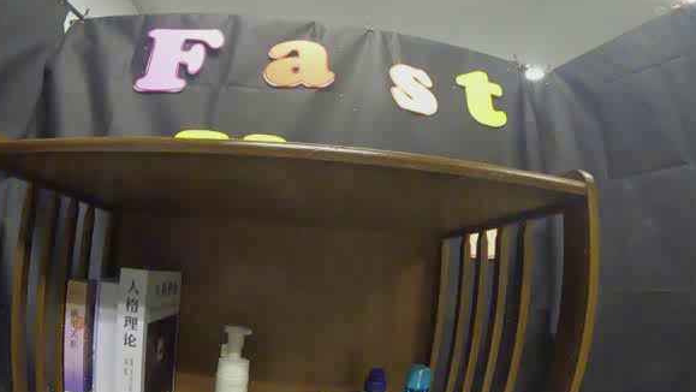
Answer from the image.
Operator: Which has the larger depth value, the white pump bottle at [231, 384] or the spot at [47, 171]?
Robot: the white pump bottle at [231, 384]
Operator: Looking at this photo, what's the depth of the spot at [582, 213]? Roughly is fine.
Robot: 302 mm
Operator: The spot at [325, 120] vs the dark cap at [378, 376], which is nearer the lens?
Robot: the dark cap at [378, 376]
Operator: Say the depth of the spot at [429, 379]. Roughly is fine.
Robot: 485 mm
Operator: Q: distance between the dark cap at [378, 376] and the spot at [47, 171]? Roughly is fine.
Robot: 483 mm
Operator: Is the separation between the spot at [554, 135] and the camera under 700 mm?
Robot: no
Operator: The spot at [537, 43] is how far from the camera? Roughly is fine.
Robot: 2294 mm
